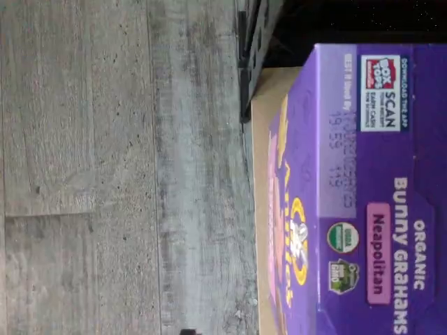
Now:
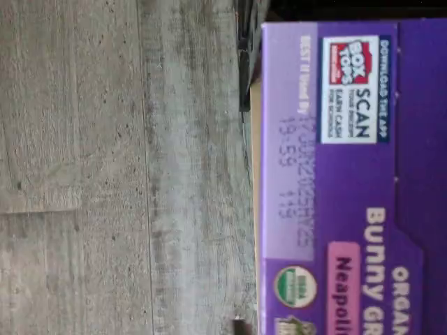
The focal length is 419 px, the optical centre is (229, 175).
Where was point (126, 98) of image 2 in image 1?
[137, 110]
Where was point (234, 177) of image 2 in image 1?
[235, 182]
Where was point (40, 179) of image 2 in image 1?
[57, 184]
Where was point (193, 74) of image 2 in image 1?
[197, 89]
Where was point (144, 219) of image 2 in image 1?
[152, 221]
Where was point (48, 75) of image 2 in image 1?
[66, 90]
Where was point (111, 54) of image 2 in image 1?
[124, 72]
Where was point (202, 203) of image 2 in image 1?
[206, 206]
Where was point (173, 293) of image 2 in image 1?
[179, 289]
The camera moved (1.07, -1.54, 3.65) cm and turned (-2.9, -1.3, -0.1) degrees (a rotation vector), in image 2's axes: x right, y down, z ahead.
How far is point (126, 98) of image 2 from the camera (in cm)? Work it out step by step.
Same point in image 1: (137, 110)
Lens distortion: small
Corrected for the turn = (137, 110) rotated by (2.9, 1.3, 0.1) degrees = (146, 88)
Disparity in x = 146 − 126 = 20 px
Pixels from centre = 146 − 229 = -83 px
Depth = (focal length × move right − pixels from centre × move ahead) ÷ disparity = (419 × 1.07 − (-83) × 3.65) ÷ 20 = (448.33 − (-302.95)) ÷ 20 = 751.28 ÷ 20 = 37.6 cm
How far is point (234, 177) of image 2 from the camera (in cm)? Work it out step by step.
Same point in image 1: (235, 182)
Lens distortion: small
Corrected for the turn = (235, 182) rotated by (2.9, 1.3, 0.1) degrees = (245, 161)
Disparity in y = 161 − 177 = -16 px
Pixels from centre = 161 − 175 = -14 px
Depth = (focal length × move down − pixels from centre × move ahead) ÷ disparity = (419 × (-1.54) − (-14) × 3.65) ÷ (-16) = (-645.26 − (-51.1)) ÷ (-16) = -594.16 ÷ (-16) = 37.1 cm
